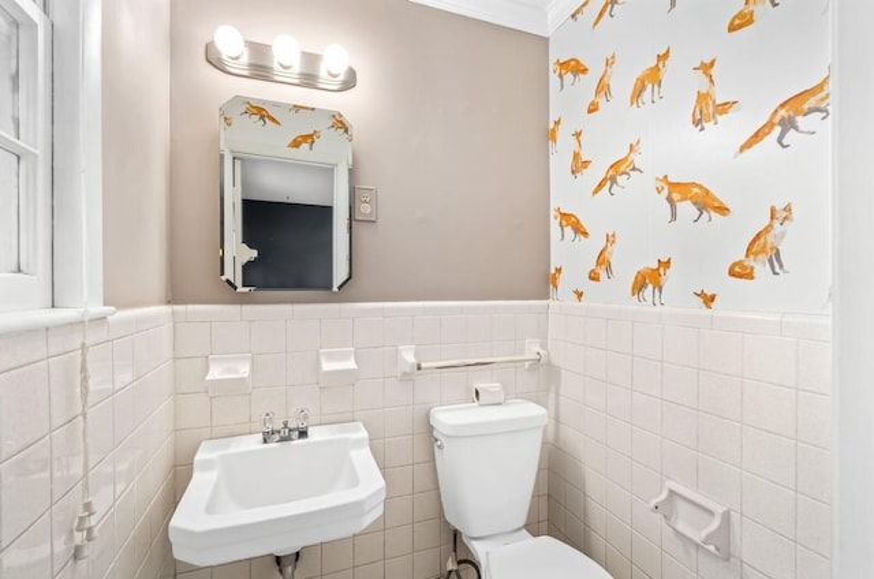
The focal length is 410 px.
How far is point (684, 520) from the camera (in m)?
1.136
